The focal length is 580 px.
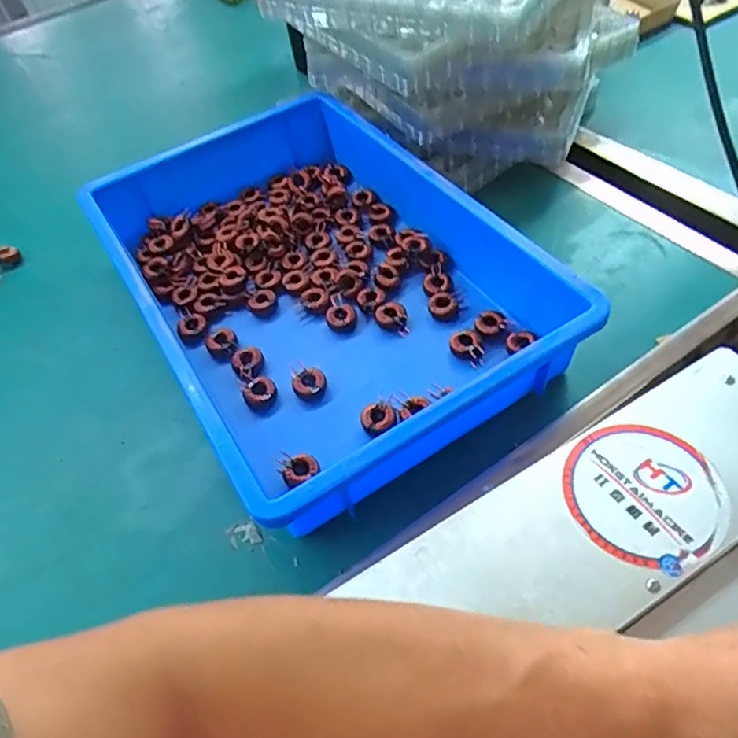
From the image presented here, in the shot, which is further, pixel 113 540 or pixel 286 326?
pixel 286 326

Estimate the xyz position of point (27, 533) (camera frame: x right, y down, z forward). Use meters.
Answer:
(-0.266, 0.128, 0.454)

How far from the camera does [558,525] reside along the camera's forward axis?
36.8 centimetres

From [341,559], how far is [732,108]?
0.704 metres

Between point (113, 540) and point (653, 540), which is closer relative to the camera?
point (653, 540)

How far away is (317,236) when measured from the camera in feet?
1.963

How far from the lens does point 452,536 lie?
0.368 metres

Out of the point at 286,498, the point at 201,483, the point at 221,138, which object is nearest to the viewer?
the point at 286,498

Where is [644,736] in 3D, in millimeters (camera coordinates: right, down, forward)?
(126, 169, 267)

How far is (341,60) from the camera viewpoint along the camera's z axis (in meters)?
0.640

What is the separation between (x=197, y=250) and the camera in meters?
0.595

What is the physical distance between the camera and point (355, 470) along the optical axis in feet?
1.186

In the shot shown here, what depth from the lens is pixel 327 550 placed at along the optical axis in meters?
0.413

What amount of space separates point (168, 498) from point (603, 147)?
0.601 metres

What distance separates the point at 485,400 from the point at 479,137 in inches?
14.09

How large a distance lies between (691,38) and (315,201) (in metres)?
0.601

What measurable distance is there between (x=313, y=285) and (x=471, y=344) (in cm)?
16.4

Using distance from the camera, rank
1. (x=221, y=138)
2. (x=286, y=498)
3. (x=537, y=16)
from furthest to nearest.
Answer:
(x=221, y=138)
(x=537, y=16)
(x=286, y=498)

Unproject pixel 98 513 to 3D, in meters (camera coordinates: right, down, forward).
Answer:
(-0.210, 0.112, 0.453)

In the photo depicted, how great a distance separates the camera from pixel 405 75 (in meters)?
0.547

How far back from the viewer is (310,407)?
485mm

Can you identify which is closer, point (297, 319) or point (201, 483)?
point (201, 483)

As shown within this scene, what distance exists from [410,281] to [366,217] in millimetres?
104
